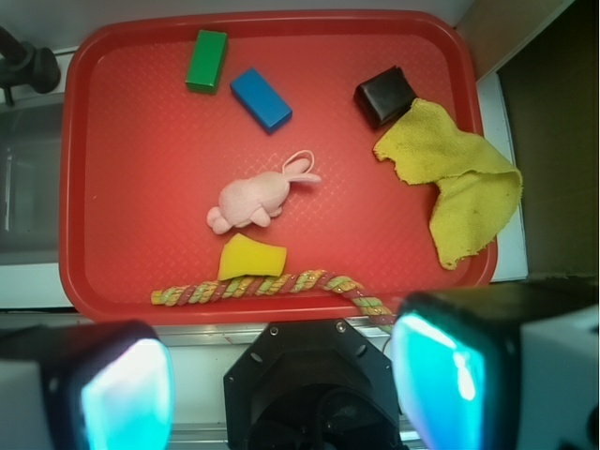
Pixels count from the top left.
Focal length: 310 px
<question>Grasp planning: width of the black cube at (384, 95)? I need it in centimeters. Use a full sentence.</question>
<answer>From the image, the width of the black cube at (384, 95) is estimated at 5.0cm.</answer>
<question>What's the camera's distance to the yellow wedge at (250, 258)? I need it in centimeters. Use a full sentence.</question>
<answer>In this image, the depth of the yellow wedge at (250, 258) is roughly 26.4cm.</answer>
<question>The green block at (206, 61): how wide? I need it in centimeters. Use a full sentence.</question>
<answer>The width across the green block at (206, 61) works out to 3.0cm.</answer>
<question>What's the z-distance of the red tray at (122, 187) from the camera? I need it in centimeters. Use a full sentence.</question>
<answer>The z-distance from the camera to the red tray at (122, 187) is 29.1cm.</answer>
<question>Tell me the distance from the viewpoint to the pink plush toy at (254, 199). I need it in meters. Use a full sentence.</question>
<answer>The pink plush toy at (254, 199) lies at roughly 0.260m from the camera.</answer>
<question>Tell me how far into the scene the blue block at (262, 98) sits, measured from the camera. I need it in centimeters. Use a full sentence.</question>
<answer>The blue block at (262, 98) appears at a camera distance of 28.7cm.</answer>
